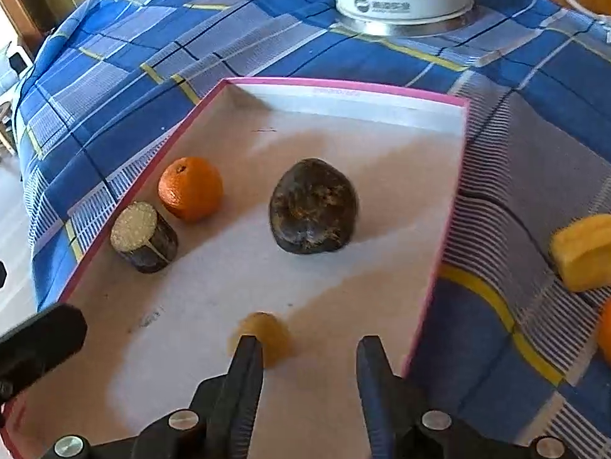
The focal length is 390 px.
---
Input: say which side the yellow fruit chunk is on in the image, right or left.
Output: right
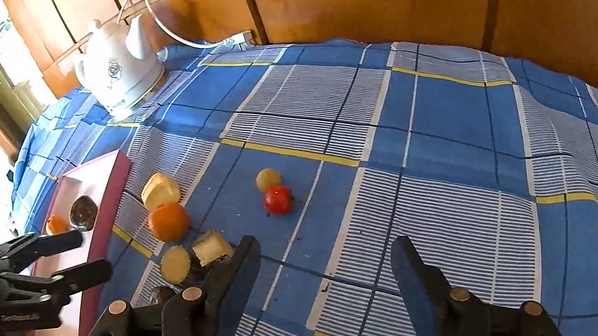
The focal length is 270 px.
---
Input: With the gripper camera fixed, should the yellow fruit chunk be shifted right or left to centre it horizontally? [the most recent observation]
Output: right
